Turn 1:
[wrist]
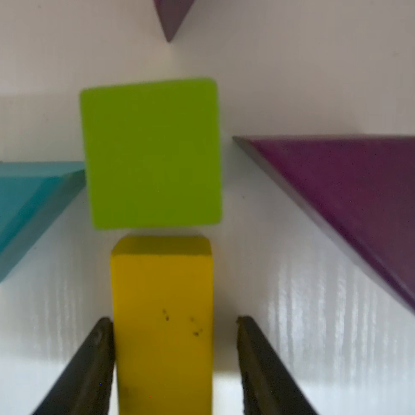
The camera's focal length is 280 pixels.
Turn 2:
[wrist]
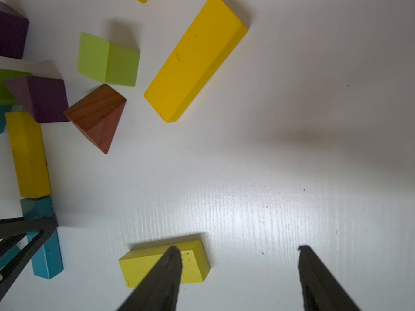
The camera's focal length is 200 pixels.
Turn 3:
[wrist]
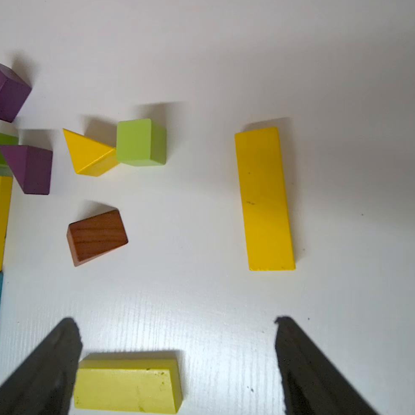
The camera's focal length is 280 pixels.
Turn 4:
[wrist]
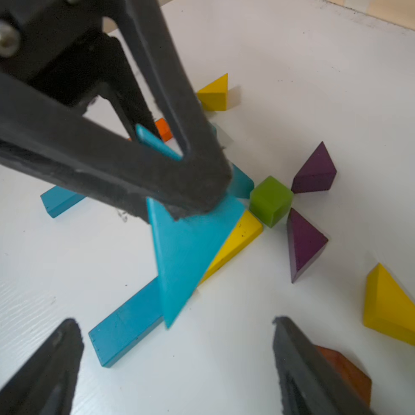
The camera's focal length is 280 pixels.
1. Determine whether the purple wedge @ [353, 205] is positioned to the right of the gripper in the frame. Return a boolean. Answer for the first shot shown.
True
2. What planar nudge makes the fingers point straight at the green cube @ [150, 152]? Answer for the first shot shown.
The alignment correction needed for the green cube @ [150, 152] in the gripper frame is 0.6 centimeters left and 6.2 centimeters up.
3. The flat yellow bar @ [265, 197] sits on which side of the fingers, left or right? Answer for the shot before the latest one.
In the photo, the flat yellow bar @ [265, 197] is found to the right of the gripper.
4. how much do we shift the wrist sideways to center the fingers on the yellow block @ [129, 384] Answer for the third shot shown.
The lateral move that lines the hand up with the yellow block @ [129, 384] is 3.4 centimeters left.
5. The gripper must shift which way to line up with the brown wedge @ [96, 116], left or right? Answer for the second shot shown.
With respect to the fingers, the brown wedge @ [96, 116] is located on the left.
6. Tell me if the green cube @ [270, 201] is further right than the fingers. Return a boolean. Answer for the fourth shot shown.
True
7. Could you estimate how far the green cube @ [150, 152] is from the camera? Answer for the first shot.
Measured from the camera, the green cube @ [150, 152] is 6.7 centimeters away.
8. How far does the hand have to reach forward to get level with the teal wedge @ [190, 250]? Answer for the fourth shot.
Counting only the direction the gripper points, the teal wedge @ [190, 250] is ahead of the jaw tips by 0.7 centimeters.
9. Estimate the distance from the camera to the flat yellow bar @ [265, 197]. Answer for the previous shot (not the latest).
From the lens, the flat yellow bar @ [265, 197] is about 19.4 centimeters away.
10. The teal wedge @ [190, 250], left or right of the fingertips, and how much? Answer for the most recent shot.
For the fingers to line up with the teal wedge @ [190, 250], the hand should shift 0.5 centimeters right.
